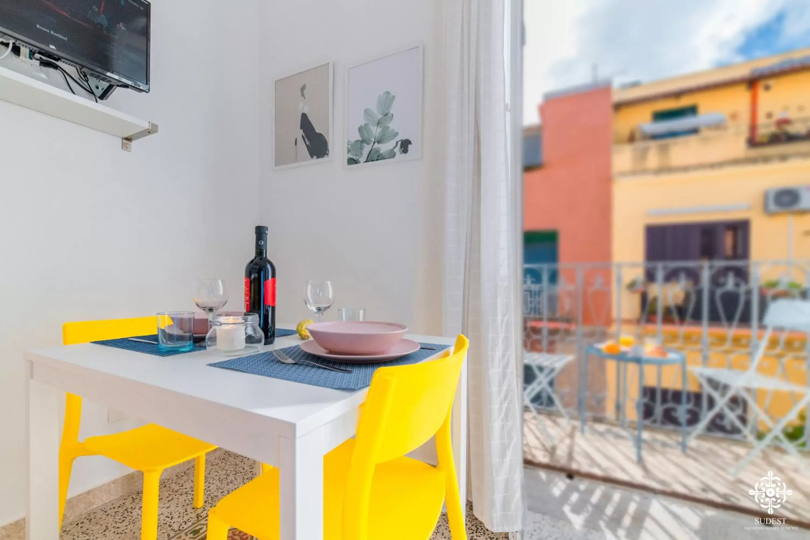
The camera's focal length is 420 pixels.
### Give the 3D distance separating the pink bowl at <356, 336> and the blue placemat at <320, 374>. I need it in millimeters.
107mm

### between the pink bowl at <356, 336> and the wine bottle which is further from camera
the wine bottle

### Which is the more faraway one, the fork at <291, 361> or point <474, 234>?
point <474, 234>

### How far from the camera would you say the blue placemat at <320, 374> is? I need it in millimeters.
777mm

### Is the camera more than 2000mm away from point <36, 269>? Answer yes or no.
no

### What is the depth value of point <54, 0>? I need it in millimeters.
1194mm

